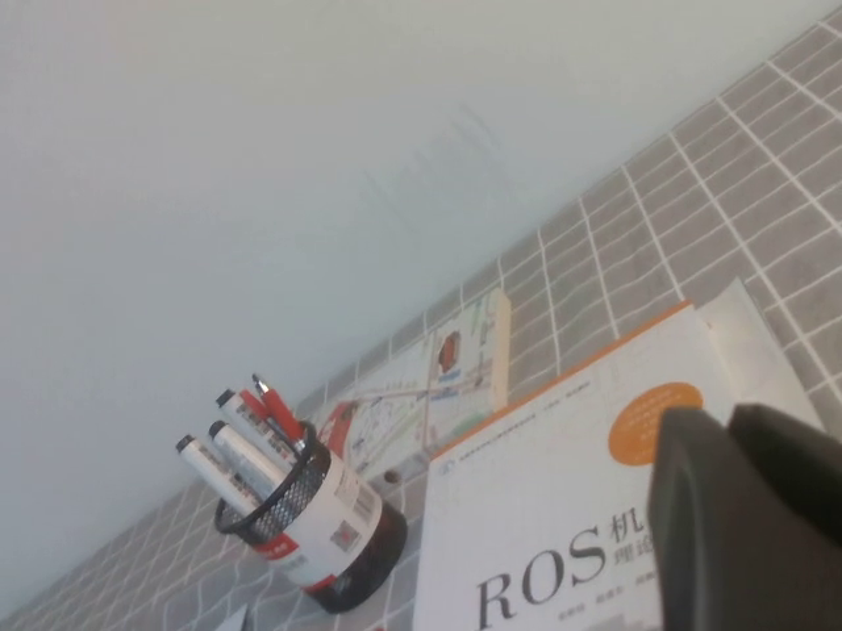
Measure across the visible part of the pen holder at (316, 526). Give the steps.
Actual size ~ 9.6 cm
Opposite edges: (276, 488), (377, 586)
Size in pixels = sqrt((377 - 276)**2 + (586 - 488)**2) = 141 px
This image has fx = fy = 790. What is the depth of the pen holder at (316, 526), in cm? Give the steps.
Distance = focal length * actual size / size in pixels = 790 * 9.6 / 141 = 53.8 cm
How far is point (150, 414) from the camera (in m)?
0.957
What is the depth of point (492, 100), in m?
0.743
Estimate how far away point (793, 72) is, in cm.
64.3
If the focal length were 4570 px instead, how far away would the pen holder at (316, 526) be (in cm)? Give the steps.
Distance = focal length * actual size / size in pixels = 4570 * 9.6 / 141 = 311.1 cm
